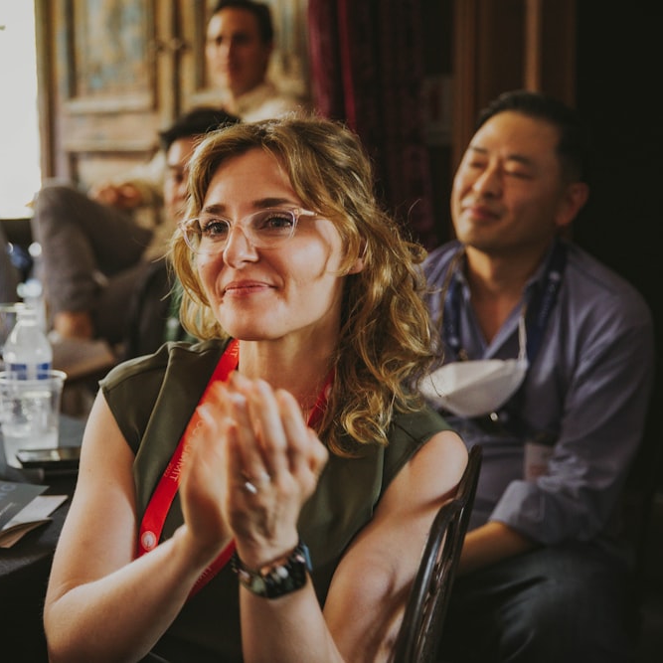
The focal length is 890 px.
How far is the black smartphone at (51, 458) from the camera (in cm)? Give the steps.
Edges: (16, 458), (80, 456)
True span parallel to the image plane: about 10.8 cm
Span in pixels = sqrt((80 - 16)^2 + (458 - 456)^2) = 64 px
Depth = focal length * true span / span in pixels = 890 * 10.8 / 64 = 150.2 cm
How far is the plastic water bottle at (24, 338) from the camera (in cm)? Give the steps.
Edges: (26, 305), (26, 380)
True span parallel to the image plane: about 15.3 cm
Span in pixels = 380 - 305 = 75 px
Depth = focal length * true span / span in pixels = 890 * 15.3 / 75 = 181.6 cm
